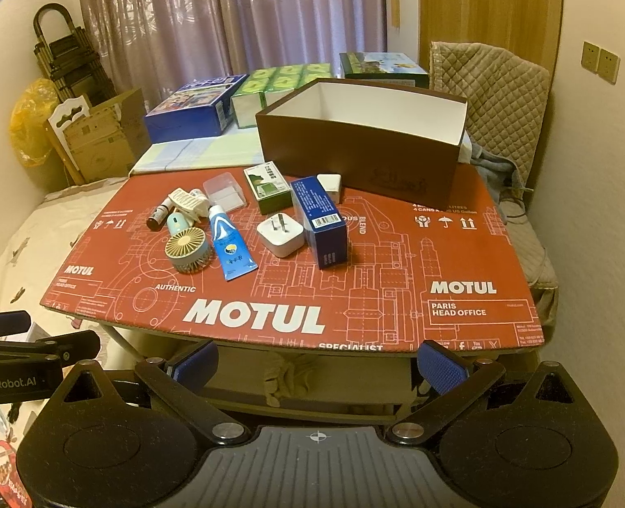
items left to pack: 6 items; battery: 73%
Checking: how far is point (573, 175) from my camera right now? 67.8 cm
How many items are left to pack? 6 items
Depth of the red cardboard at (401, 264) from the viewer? 38.3 cm
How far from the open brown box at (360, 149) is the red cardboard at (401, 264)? 18.7 cm
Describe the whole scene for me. A robot gripper faces a table where small household items are grouped in front of a large open box. More boxes sit towards the back of the table, near some curtains. A chair with a quilted cover stands on the right, and there is clutter in the far left corner.
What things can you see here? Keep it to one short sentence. I can see a table with several boxes, a tube, a white plug and other small items, plus a covered chair and curtains.
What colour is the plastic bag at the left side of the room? Yellow
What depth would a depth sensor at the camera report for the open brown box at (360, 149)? 44.4 cm
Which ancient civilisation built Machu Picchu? The Inca
